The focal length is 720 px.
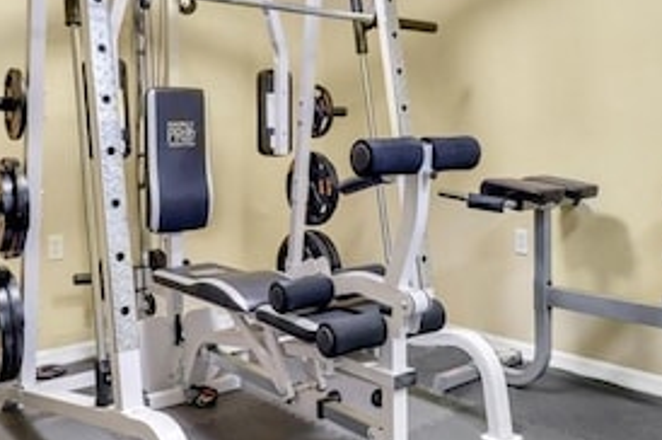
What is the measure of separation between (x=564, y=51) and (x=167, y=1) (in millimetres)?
2007

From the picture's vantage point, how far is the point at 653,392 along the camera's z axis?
2.99m

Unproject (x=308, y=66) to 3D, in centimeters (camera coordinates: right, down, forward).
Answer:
(-9, -68, 311)

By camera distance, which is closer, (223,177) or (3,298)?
(3,298)

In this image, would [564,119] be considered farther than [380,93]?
No

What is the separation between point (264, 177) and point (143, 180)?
4.55ft

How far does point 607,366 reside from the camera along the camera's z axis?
10.4 ft

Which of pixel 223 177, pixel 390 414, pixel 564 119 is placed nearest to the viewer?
pixel 390 414

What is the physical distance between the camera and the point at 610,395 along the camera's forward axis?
118 inches

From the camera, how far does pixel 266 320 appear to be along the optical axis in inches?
88.1

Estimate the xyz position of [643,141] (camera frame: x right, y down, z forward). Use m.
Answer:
(1.32, -0.34, 2.93)

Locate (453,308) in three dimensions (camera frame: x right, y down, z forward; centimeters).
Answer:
(67, 46, 387)

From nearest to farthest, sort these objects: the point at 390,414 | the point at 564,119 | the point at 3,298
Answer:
the point at 390,414 → the point at 3,298 → the point at 564,119

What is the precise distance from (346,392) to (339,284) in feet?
1.09

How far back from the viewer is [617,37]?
296 cm

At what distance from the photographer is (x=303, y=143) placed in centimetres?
321

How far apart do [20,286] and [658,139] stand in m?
2.57

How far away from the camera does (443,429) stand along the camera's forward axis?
2.71 m

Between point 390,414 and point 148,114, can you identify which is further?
point 148,114

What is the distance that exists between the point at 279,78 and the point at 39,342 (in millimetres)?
1710

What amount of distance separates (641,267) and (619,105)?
0.70 meters

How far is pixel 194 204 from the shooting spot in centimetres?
299

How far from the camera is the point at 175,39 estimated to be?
387 cm
